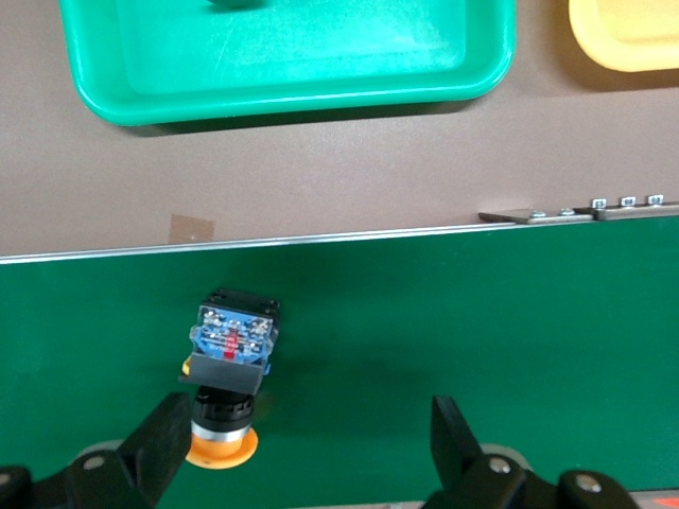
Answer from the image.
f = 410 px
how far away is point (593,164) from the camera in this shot 261 mm
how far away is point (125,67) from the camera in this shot 253 mm
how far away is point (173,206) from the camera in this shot 269 mm
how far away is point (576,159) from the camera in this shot 260 mm
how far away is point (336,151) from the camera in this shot 262 mm
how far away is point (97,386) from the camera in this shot 214 mm
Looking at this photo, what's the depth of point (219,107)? 234 mm
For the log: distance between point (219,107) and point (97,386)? 166 mm
